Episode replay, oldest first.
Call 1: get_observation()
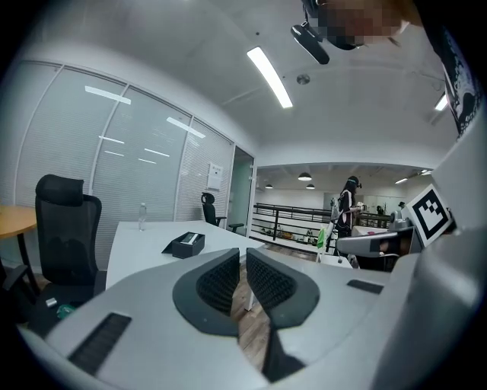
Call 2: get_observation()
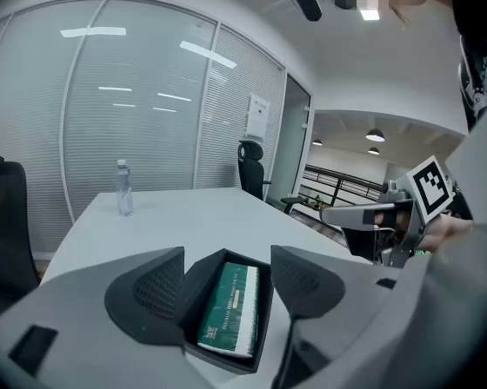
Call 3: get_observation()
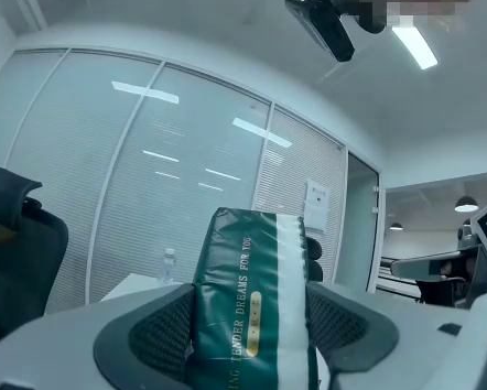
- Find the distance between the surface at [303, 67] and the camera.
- ~1.77 m.
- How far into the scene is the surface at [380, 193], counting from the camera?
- ~2.06 m.
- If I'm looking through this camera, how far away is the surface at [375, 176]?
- ~2.14 m.
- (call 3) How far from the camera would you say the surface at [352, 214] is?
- ~2.18 m.
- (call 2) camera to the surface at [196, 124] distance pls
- ~0.97 m.
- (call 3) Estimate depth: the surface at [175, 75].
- ~1.24 m.
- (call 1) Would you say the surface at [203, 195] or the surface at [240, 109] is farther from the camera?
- The surface at [240, 109].
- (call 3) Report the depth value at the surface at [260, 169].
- ~1.38 m.
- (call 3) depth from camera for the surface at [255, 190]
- ~1.33 m.
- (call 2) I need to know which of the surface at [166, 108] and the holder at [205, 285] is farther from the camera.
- The surface at [166, 108].
